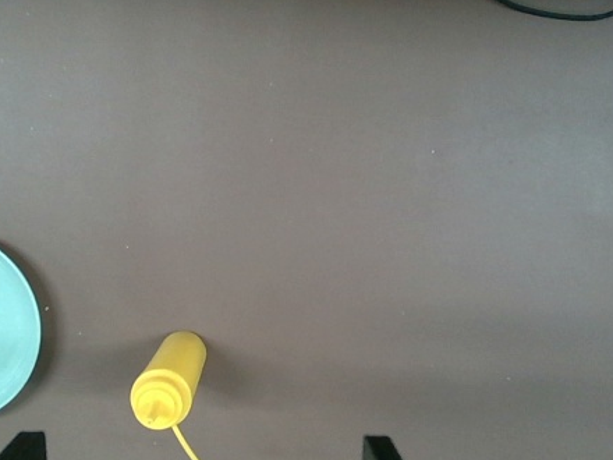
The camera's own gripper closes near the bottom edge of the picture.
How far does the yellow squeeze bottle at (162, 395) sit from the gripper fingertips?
0.251 metres
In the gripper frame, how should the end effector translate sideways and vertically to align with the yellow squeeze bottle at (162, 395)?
left: 0.049 metres, down: 0.076 metres
